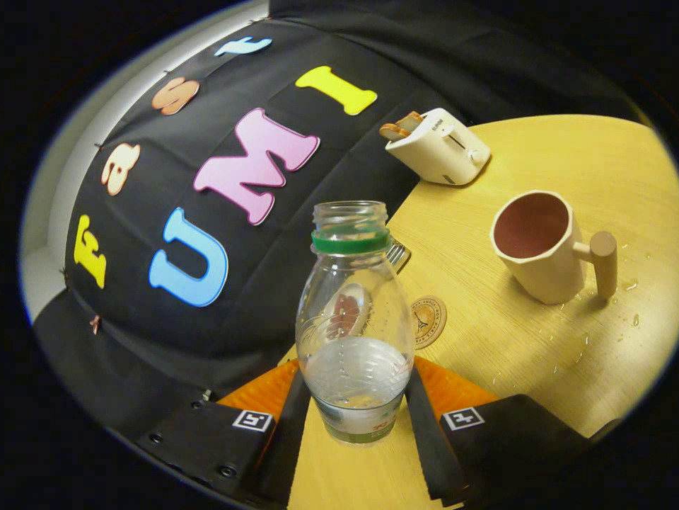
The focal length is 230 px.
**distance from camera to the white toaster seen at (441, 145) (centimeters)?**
36.7 centimetres

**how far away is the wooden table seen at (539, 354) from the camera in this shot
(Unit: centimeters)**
13.7 centimetres

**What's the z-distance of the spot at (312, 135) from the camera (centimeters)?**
65.7 centimetres

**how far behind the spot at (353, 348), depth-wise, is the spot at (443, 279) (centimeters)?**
25.0 centimetres

